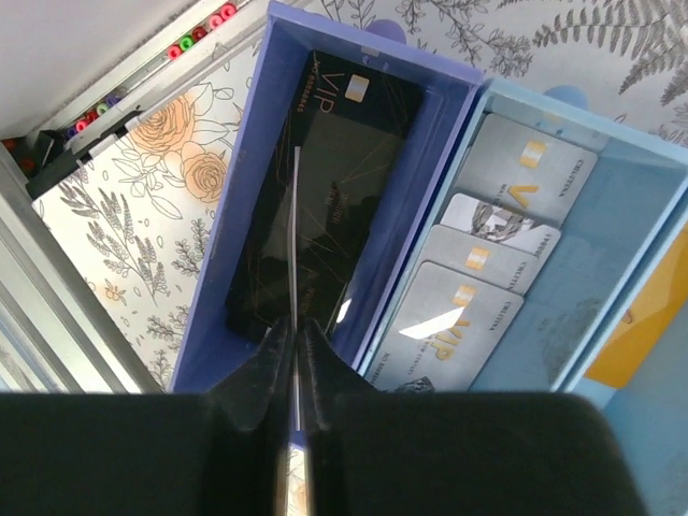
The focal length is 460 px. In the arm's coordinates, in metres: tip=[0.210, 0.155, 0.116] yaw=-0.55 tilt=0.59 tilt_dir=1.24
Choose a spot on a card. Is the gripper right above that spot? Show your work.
Card: at (456, 312)
Spot straight below the gripper: (327, 248)
Offset right in the picture: about 0.066 m
Offset up in the picture: about -0.031 m
Picture right, in the arm's axes = (cos(yaw), sin(yaw)) = (cos(-0.55), sin(-0.55)) = (0.853, -0.523)
Picture up, in the arm's axes = (-sin(yaw), cos(yaw)) = (0.523, 0.853)
Move = offset right * picture right + offset up * picture up = 0.066 * (0.853, -0.523) + (-0.031) * (0.523, 0.853) = (0.040, -0.061) m
New position = tip + move = (0.210, 0.155) + (0.040, -0.061) = (0.250, 0.094) m
Distance to move = sqrt(0.040^2 + (-0.061)^2) = 0.073 m
Lined up (within 0.02 m)? 0.073 >= 0.02, so no
